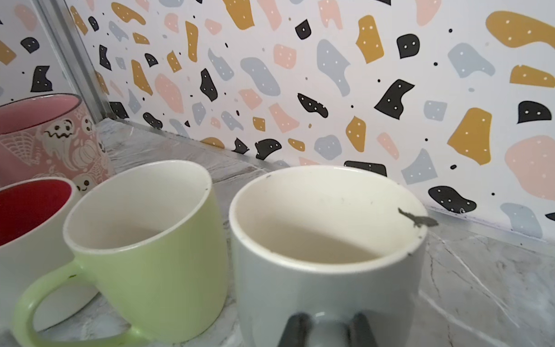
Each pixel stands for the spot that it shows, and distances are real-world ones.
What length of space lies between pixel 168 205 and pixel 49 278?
7.6cm

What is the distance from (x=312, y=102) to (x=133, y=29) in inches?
11.92

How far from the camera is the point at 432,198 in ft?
1.058

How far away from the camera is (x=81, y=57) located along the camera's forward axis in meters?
0.582

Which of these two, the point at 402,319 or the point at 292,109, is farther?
the point at 292,109

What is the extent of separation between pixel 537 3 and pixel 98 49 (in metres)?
0.615

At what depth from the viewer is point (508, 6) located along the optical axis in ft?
0.673

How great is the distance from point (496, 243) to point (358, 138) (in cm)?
17.2

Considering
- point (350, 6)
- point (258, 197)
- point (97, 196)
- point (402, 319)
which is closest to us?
point (402, 319)

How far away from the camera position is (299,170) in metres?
0.152

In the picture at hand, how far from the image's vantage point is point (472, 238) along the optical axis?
0.264 m

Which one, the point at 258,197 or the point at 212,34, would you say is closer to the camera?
the point at 258,197

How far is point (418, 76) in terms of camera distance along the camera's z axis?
27.2cm

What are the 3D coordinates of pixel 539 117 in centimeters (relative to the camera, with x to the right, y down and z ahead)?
(22.5, -4.5, 22.6)

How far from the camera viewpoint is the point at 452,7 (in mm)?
228

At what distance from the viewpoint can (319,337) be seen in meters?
0.083

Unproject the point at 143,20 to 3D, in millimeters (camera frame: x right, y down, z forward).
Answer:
(-184, -203, 458)

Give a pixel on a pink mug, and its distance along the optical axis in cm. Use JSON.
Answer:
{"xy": [31, 137], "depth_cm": 28.4}
